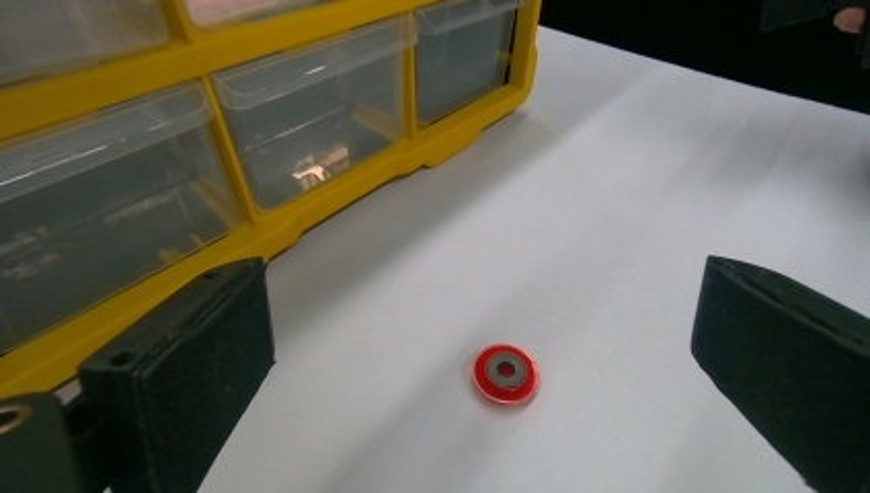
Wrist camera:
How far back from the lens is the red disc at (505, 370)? 19.9 cm
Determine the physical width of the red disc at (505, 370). 2.8 cm
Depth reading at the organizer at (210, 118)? 18.5 cm
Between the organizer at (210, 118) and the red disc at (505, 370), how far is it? 16.7 cm
